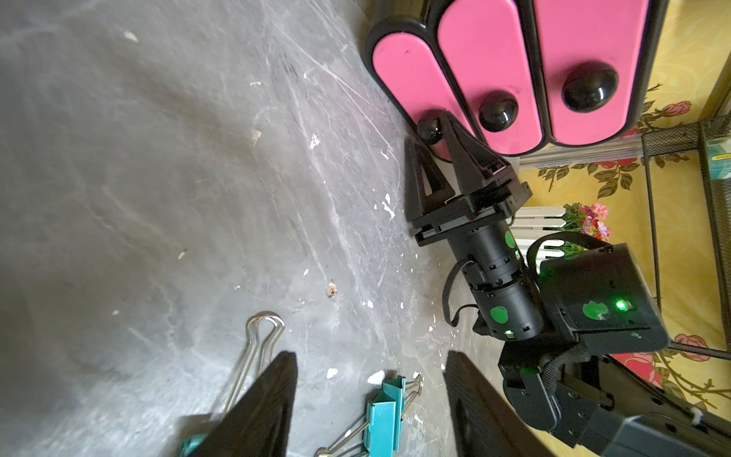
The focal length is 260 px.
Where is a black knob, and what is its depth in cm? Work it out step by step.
Location: (590, 88)
Opposite edges: (573, 70), (606, 103)
Size in pixels = sqrt((606 - 573)^2 + (103 - 70)^2) = 47 px
Physical size: about 3.0 cm
Depth = focal length * physical size / size in pixels = 260 * 3.0 / 47 = 16.6 cm
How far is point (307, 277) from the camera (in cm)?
17.9
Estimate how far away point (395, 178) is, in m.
0.263
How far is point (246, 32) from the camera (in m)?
0.146
